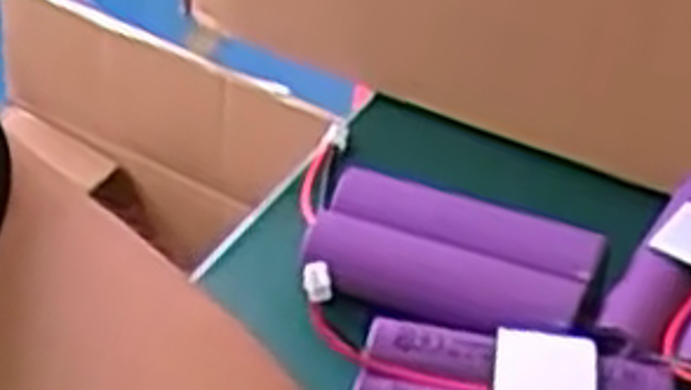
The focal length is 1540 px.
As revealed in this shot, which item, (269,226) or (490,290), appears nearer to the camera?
(490,290)

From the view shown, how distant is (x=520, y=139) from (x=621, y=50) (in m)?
0.043

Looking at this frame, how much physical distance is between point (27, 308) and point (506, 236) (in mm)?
147

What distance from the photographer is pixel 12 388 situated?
0.244 meters

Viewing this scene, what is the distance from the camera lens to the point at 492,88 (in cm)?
41.8

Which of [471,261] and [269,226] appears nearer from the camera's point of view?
[471,261]

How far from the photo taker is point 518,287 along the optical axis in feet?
1.164

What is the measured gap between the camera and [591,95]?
0.406m

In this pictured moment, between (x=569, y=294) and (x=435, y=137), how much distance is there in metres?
0.089

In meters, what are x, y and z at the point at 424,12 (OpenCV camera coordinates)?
(0.021, -0.048, 0.412)

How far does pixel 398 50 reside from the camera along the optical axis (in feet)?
1.396

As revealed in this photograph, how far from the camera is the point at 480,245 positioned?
36.5 centimetres

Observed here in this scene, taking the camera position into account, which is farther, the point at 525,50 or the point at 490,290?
the point at 525,50

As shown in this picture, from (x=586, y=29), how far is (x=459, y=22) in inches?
1.36

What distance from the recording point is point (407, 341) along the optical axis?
342 mm

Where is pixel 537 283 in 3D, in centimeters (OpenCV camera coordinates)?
(4.3, 2.0, 35.7)

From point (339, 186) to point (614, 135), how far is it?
7.7cm

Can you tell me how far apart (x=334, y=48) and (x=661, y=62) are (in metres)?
0.095

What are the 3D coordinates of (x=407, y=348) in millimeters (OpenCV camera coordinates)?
(14, 34, 341)

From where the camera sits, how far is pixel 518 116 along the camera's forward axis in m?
0.419

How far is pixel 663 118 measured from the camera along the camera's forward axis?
399 millimetres
